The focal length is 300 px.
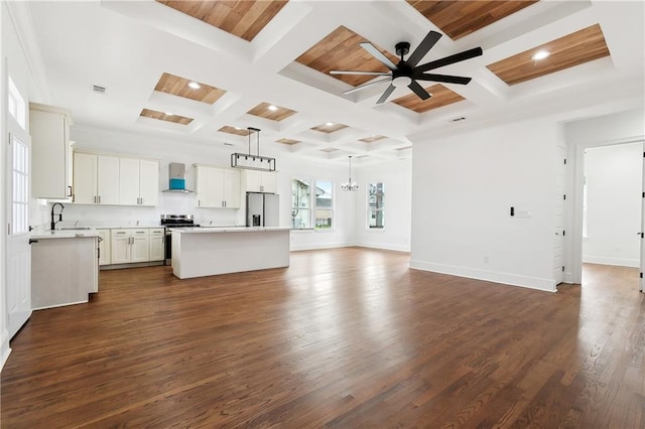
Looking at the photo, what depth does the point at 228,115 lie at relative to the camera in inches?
217

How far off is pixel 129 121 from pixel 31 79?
7.66ft

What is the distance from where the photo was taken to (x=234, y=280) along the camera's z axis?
211 inches

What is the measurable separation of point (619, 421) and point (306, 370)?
76.8 inches

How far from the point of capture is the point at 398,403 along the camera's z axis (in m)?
1.93

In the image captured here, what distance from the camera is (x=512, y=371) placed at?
2.34 meters

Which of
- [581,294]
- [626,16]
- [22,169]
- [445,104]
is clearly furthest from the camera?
[445,104]

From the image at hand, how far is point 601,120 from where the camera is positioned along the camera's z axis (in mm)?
5047

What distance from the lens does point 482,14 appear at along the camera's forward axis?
2.97 metres

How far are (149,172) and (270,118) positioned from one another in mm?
3140

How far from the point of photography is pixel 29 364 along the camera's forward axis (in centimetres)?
235

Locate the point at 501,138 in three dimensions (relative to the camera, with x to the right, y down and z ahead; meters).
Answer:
(3.22, -1.37, 5.43)

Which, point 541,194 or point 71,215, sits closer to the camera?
point 541,194

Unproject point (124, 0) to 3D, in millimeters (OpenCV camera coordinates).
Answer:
(-1782, -1927, 2715)

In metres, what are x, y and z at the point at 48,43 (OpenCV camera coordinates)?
(-2.95, -1.84, 3.26)

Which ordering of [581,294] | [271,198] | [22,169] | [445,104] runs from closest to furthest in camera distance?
1. [22,169]
2. [581,294]
3. [445,104]
4. [271,198]

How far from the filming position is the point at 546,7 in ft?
9.39

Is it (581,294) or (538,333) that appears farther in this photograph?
(581,294)

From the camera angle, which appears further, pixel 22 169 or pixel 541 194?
pixel 541 194

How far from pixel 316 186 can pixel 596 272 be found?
25.1 ft

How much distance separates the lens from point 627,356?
8.45ft

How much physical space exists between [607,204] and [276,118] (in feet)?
27.0

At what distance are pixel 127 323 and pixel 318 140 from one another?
18.1 feet
